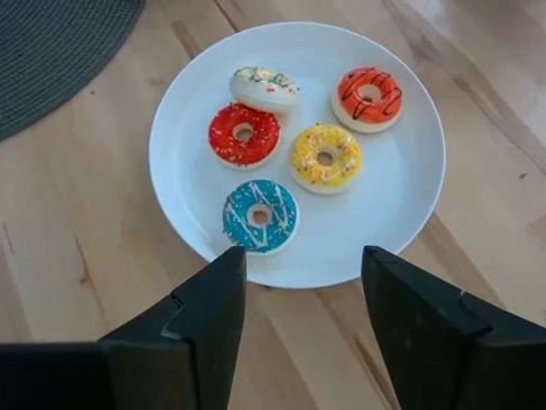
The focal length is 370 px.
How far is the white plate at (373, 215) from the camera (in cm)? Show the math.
Physical span ~ 19.5 cm
Edge pixels: (149, 154), (444, 154)
Apparent span = 444 - 149 = 295 px
Distance = focal length * physical span / apparent span = 370 * 19.5 / 295 = 24.5 cm
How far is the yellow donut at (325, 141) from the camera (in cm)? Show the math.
Physical span ~ 4.6 cm
Edge pixels: (290, 159), (361, 159)
Apparent span = 361 - 290 = 71 px
Distance = focal length * physical span / apparent span = 370 * 4.6 / 71 = 24.0 cm
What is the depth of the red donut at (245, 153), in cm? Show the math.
Physical span ~ 4.6 cm
Edge pixels: (209, 126), (274, 147)
Apparent span = sqrt((274 - 209)**2 + (147 - 126)**2) = 68 px
Distance = focal length * physical span / apparent span = 370 * 4.6 / 68 = 25.0 cm
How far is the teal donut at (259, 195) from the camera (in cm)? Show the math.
Physical span ~ 4.7 cm
Edge pixels: (223, 217), (298, 217)
Apparent span = 298 - 223 = 75 px
Distance = focal length * physical span / apparent span = 370 * 4.7 / 75 = 23.2 cm
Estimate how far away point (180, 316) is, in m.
0.065
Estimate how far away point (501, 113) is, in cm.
27.9
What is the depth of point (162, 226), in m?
0.251
